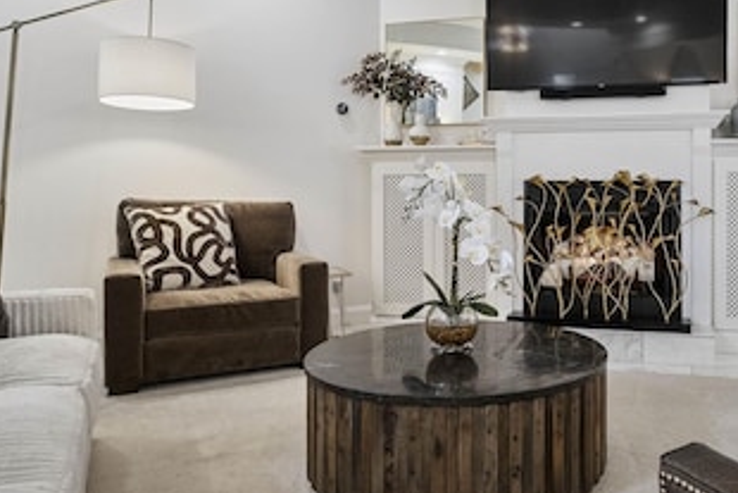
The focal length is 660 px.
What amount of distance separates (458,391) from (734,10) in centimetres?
309

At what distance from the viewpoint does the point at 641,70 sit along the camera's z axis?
3.47 meters

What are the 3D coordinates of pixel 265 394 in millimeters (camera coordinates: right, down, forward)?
(-435, 672, 3317)

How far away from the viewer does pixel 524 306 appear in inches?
150

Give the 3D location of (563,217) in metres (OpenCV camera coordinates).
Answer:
(1.15, -0.17, 3.74)

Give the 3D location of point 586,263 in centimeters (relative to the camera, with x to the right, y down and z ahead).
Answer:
(124, 10, 360)

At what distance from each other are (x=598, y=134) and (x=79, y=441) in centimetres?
295

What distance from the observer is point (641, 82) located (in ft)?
11.4

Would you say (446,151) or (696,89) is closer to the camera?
(696,89)

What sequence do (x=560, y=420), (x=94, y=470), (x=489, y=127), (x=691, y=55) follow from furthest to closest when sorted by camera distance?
1. (x=489, y=127)
2. (x=691, y=55)
3. (x=94, y=470)
4. (x=560, y=420)

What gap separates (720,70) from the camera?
3.27 meters

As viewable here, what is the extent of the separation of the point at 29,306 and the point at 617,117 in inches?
113

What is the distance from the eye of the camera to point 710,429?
7.93ft

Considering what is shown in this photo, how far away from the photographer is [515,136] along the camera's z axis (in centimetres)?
388

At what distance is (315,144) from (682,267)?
2.46 metres

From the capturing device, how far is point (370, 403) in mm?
1873

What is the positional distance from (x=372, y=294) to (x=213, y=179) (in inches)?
48.9

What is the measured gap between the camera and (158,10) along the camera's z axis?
4.17 m

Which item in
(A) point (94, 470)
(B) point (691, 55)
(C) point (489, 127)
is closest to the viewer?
(A) point (94, 470)

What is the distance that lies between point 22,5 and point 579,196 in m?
3.17

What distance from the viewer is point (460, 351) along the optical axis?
2.18m

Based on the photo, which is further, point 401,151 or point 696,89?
point 401,151

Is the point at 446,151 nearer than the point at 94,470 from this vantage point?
No
